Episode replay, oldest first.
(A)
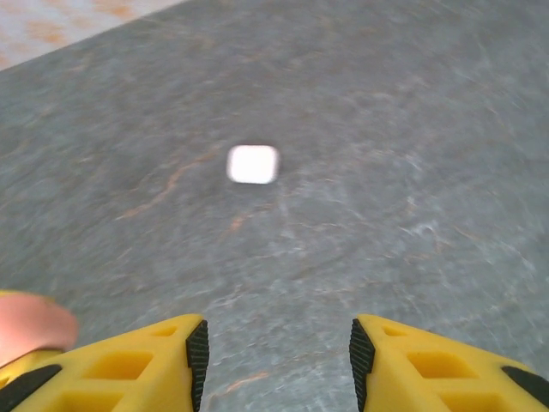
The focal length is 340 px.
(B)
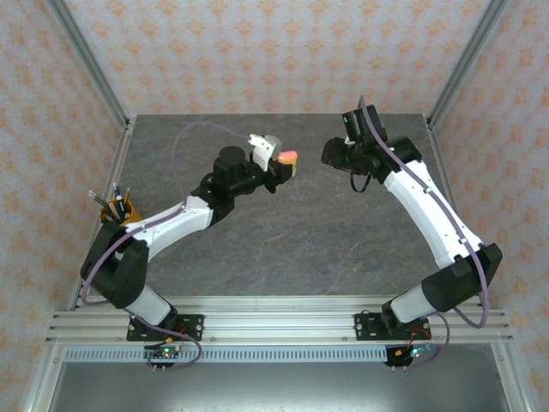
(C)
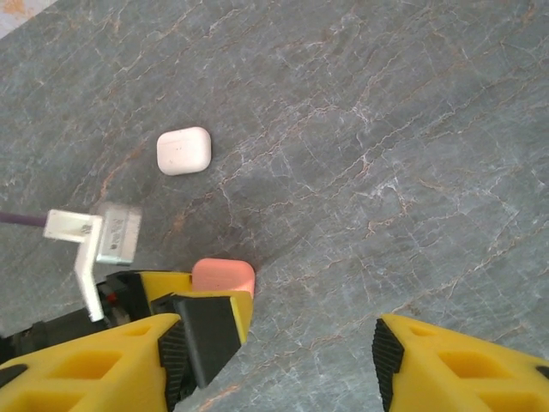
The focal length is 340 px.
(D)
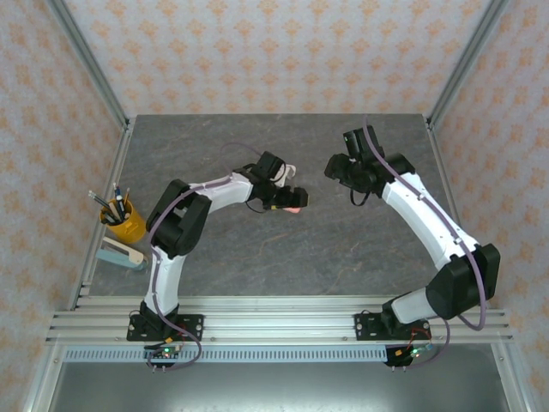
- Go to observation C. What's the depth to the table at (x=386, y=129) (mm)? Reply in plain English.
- Close to 283 millimetres.
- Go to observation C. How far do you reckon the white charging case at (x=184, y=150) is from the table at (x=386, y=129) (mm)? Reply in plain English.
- I'd say 189 millimetres.
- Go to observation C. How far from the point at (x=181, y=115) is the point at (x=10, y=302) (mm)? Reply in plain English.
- Roughly 338 millimetres in a straight line.
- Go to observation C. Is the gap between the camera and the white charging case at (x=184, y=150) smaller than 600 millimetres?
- Yes
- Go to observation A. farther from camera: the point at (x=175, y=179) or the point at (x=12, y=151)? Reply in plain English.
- The farther one is the point at (x=12, y=151).
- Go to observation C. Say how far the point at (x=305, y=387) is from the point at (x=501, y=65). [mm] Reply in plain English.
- ~307 millimetres
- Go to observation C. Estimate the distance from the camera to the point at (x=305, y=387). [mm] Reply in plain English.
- The depth is 289 millimetres.
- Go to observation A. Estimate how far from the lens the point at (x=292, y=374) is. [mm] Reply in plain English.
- The depth is 349 millimetres.
